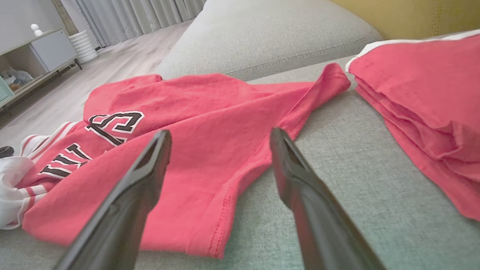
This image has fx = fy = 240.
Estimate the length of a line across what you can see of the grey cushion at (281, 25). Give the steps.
Physical size ≈ 47.7 cm
Edges: (169, 54), (345, 10)
Size in the image = √((345 − 169)² + (54 − 10)²) = 181 px
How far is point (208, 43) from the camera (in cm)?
63.9
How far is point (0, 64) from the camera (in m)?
2.22
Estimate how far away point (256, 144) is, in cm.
20.4
